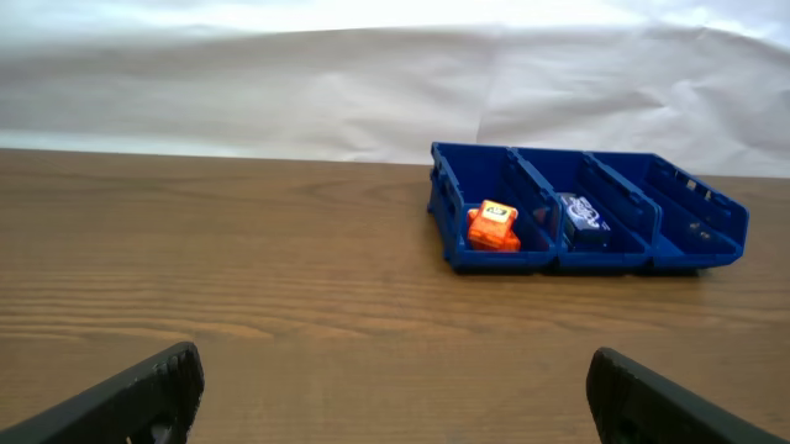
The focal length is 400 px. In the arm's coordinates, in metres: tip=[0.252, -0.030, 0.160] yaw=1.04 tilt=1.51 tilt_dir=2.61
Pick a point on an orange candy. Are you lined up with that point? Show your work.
Orange candy: pixel (493, 227)
Where the gripper would land if lowered vertically: below the image
Offset right in the image: about 0.099 m
Offset up in the image: about 0.284 m
Image right, in the arm's axes = (cos(yaw), sin(yaw)) = (cos(1.04), sin(1.04)) = (0.506, 0.862)
Image up, in the arm's axes = (-sin(yaw), cos(yaw)) = (-0.862, 0.506)
Move = offset right * image right + offset up * image up = 0.099 * (0.506, 0.862) + 0.284 * (-0.862, 0.506) = (-0.195, 0.229) m
Target = tip + move = (0.252, -0.030) + (-0.195, 0.229) = (0.057, 0.199) m
Distance to move = sqrt((-0.195)^2 + 0.229^2) = 0.301 m
Lined up (within 0.02 m)? 0.301 >= 0.02, so no
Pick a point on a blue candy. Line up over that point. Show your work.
Blue candy: pixel (580, 215)
Where the gripper would land if lowered vertically: below the image
Offset right in the image: about 0.199 m
Offset up in the image: about 0.324 m
Image right, in the arm's axes = (cos(yaw), sin(yaw)) = (cos(1.04), sin(1.04)) = (0.506, 0.862)
Image up, in the arm's axes = (-sin(yaw), cos(yaw)) = (-0.862, 0.506)
Move = offset right * image right + offset up * image up = 0.199 * (0.506, 0.862) + 0.324 * (-0.862, 0.506) = (-0.179, 0.335) m
Target = tip + move = (0.252, -0.030) + (-0.179, 0.335) = (0.073, 0.305) m
Distance to move = sqrt((-0.179)^2 + 0.335^2) = 0.380 m
Already lined up (within 0.02 m)? 0.380 >= 0.02, so no
